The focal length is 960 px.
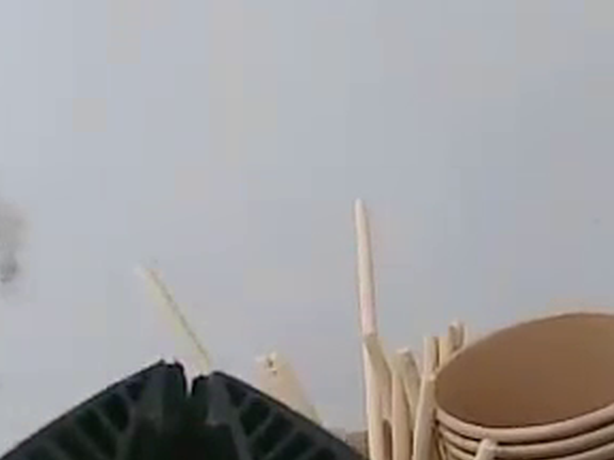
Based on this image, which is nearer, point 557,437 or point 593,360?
point 557,437

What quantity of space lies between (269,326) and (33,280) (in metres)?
0.15

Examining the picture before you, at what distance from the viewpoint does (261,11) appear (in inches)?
20.55

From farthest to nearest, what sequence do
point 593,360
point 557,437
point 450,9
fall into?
point 450,9
point 593,360
point 557,437

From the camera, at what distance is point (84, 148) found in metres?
0.56

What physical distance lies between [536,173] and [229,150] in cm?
17.4

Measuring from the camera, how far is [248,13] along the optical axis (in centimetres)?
52.3

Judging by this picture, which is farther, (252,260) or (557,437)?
(252,260)

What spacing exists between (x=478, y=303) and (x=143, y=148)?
21.8 centimetres

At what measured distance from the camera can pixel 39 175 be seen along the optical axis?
573 mm

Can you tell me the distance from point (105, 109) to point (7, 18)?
0.244 feet

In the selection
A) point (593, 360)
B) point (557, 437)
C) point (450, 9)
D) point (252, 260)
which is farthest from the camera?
point (252, 260)

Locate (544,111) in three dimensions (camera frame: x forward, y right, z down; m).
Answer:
(0.531, 0.130, -0.065)

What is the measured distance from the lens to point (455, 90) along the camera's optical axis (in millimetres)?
530

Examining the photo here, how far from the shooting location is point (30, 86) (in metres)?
0.55

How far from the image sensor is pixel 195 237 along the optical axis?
58.0 cm

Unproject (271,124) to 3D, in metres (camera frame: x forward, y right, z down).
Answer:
(0.547, -0.020, -0.060)

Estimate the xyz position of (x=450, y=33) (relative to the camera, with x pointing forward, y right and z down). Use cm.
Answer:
(51.9, 7.7, -10.6)

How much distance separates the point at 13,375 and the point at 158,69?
0.765 feet

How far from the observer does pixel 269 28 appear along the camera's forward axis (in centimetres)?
52.5

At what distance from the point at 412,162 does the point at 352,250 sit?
65mm

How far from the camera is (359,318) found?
58.8cm

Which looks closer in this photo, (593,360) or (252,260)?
(593,360)
